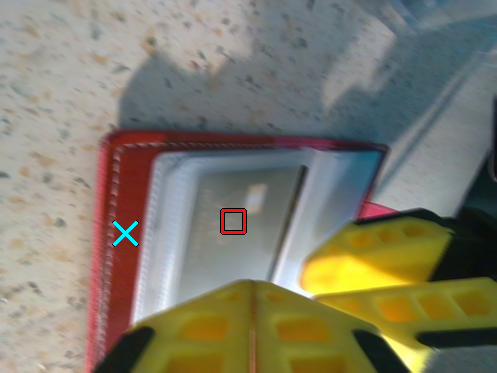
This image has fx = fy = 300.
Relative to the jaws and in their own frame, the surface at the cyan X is 3.2 cm to the left, 2.7 cm up and 0.5 cm back.
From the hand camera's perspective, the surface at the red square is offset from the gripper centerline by 1.7 cm up.
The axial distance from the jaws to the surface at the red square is 1.7 cm.
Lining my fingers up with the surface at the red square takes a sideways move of 0.7 cm to the left.
